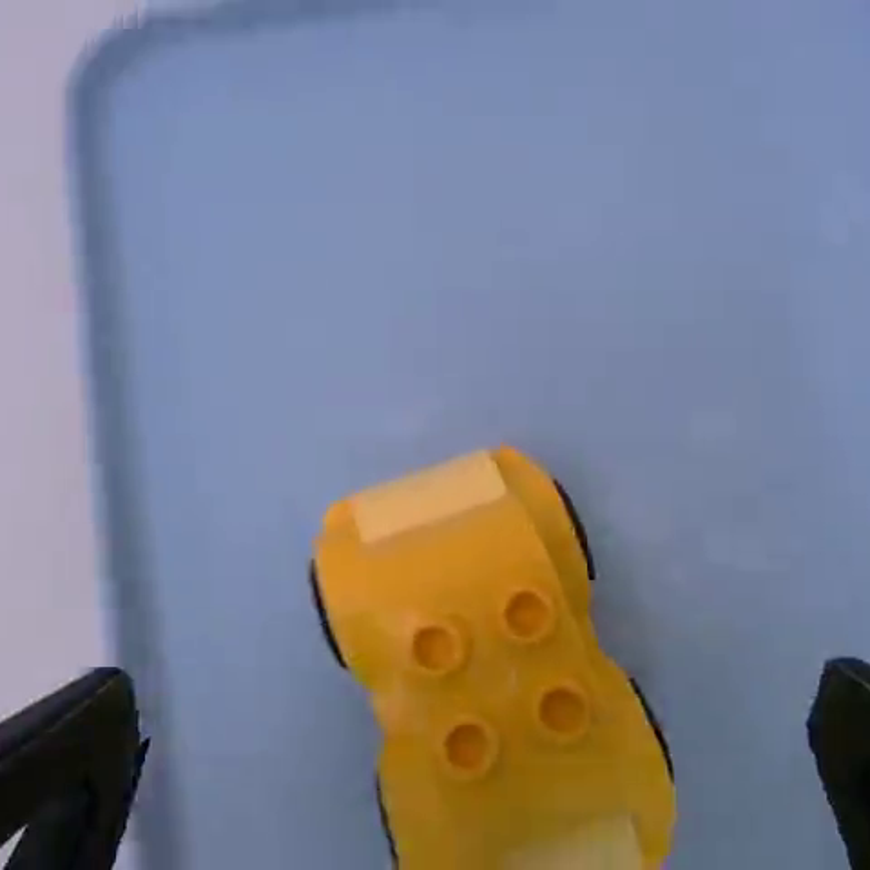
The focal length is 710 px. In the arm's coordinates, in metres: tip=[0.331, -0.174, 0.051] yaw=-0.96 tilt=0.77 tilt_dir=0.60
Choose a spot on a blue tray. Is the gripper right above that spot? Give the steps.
Blue tray: at (254, 345)
Spot straight below the gripper: (477, 699)
Gap right in the image: about -0.063 m
Gap up in the image: about 0.094 m
Image right, in the arm's axes = (cos(yaw), sin(yaw)) = (cos(-0.96), sin(-0.96)) = (0.574, -0.819)
Image up, in the arm's axes = (-sin(yaw), cos(yaw)) = (0.819, 0.574)
Move = gap right * image right + gap up * image up = -0.063 * (0.574, -0.819) + 0.094 * (0.819, 0.574) = (0.041, 0.106) m
New position = tip + move = (0.331, -0.174) + (0.041, 0.106) = (0.372, -0.068) m
Length of the move = sqrt(0.041^2 + 0.106^2) = 0.114 m
Lined up (within 0.02 m)? 0.114 >= 0.02, so no
